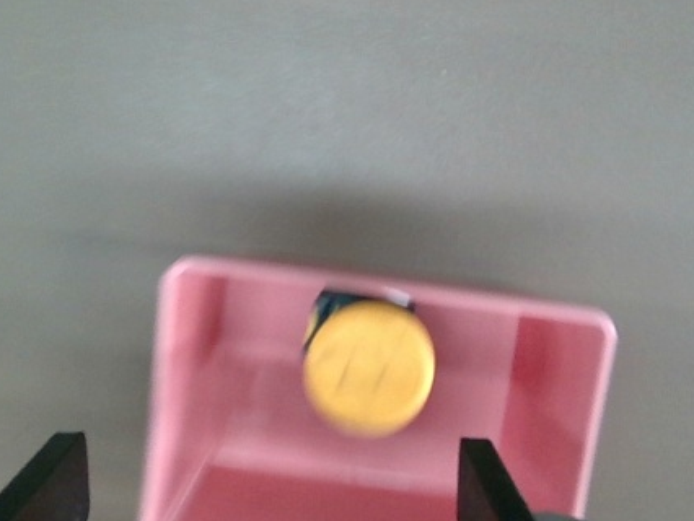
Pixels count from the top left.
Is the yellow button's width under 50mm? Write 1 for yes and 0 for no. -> 1
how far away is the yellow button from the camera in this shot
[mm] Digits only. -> 197
